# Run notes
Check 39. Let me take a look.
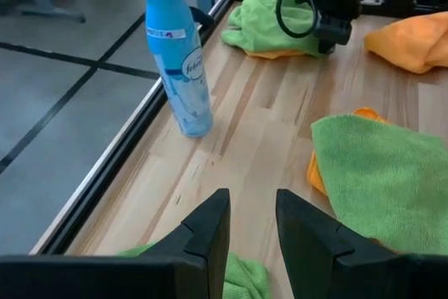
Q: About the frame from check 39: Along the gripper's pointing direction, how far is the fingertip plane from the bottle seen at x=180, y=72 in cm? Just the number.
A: 25.2
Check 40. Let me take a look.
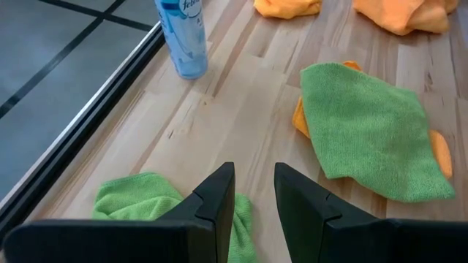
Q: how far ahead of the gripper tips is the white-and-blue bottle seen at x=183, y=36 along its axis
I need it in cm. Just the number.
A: 25.2
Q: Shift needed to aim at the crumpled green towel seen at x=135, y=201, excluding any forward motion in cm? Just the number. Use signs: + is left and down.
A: 13.2, 11.9
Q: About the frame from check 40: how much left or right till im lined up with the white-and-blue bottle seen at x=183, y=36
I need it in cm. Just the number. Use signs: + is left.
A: 8.3
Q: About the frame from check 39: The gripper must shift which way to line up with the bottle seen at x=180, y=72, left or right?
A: left
